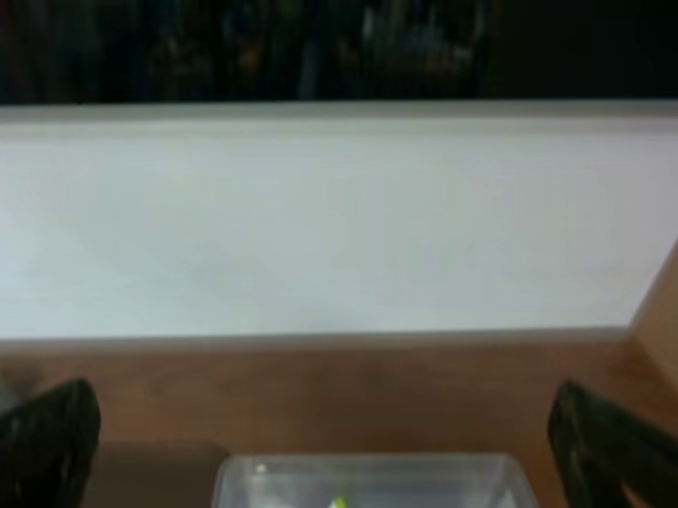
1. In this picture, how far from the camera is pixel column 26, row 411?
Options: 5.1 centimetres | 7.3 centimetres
7.3 centimetres
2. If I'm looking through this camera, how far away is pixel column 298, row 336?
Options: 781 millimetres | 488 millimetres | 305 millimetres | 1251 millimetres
781 millimetres
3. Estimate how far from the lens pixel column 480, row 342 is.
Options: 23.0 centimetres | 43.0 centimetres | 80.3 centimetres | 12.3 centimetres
80.3 centimetres
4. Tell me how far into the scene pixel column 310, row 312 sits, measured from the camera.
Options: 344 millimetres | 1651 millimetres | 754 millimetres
754 millimetres
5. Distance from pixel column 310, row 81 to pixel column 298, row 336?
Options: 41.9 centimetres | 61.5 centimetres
41.9 centimetres
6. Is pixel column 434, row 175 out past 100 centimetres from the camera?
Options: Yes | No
No
